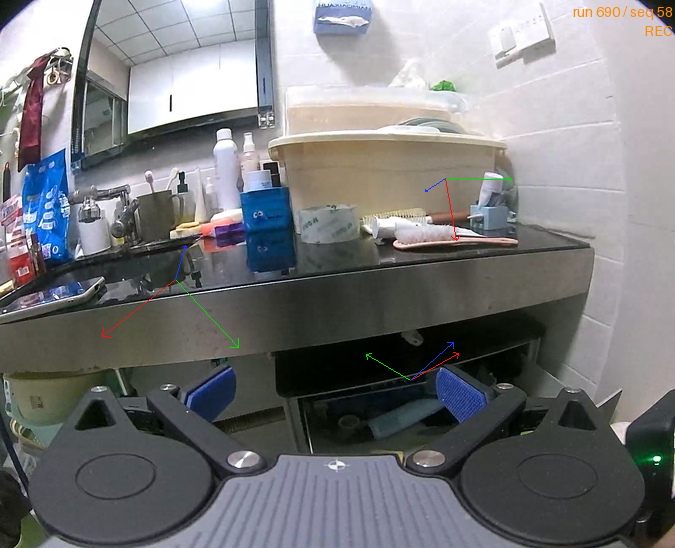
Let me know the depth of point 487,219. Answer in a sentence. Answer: It's about 17.9 inches away.
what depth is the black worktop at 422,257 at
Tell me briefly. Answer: Around 12.6 inches.
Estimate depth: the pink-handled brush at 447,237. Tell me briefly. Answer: Roughly 14.0 inches.
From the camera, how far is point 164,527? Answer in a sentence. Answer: Its depth is about 1.4 inches.
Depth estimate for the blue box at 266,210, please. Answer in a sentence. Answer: Its depth is about 22.1 inches.
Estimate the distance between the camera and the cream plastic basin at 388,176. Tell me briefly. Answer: About 19.2 inches.
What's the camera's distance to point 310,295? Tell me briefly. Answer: Approximately 11.6 inches.
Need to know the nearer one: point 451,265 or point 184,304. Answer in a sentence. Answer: That's point 184,304.
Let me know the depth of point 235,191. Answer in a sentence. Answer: It's about 26.7 inches away.
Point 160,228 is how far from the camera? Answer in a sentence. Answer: It's 25.5 inches away.
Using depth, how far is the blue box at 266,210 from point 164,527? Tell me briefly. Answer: About 22.5 inches.
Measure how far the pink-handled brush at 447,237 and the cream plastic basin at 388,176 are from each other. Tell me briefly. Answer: Roughly 7.4 inches.
